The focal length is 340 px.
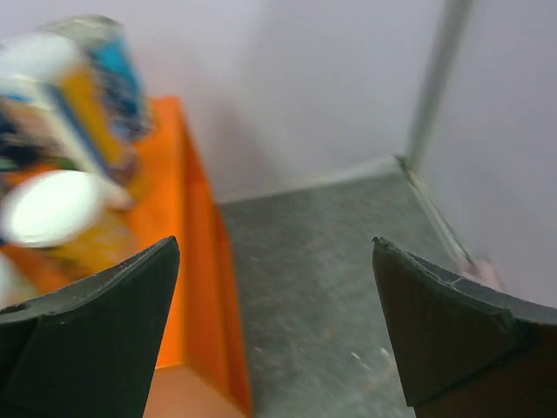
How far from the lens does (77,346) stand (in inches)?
2.95

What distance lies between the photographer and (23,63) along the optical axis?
207mm

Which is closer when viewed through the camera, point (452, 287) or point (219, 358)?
point (452, 287)

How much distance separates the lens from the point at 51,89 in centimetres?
21.8

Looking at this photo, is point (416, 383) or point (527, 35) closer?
point (416, 383)

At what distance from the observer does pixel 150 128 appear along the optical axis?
0.368 m

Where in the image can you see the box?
(187,261)

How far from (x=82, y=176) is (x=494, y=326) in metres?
0.257

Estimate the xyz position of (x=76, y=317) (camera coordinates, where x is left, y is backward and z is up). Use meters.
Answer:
(0.044, -0.074, -0.024)

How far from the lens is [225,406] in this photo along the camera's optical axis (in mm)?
362

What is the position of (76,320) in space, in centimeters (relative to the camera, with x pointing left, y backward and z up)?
(4.4, -7.4, -2.4)

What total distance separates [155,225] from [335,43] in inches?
17.48

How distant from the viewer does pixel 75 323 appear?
0.074 meters

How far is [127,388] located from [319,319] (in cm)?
52.1

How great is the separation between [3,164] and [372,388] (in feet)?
1.825

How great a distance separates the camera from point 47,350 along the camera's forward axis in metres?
0.065

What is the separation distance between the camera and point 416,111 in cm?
71.5

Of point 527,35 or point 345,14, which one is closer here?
point 527,35
